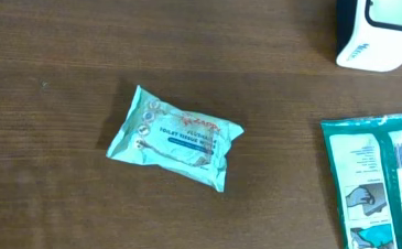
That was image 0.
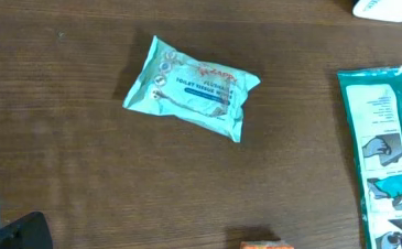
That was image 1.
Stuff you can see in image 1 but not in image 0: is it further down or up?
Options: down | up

down

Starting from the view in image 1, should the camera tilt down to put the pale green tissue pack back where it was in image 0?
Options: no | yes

no

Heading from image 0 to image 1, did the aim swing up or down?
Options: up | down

down

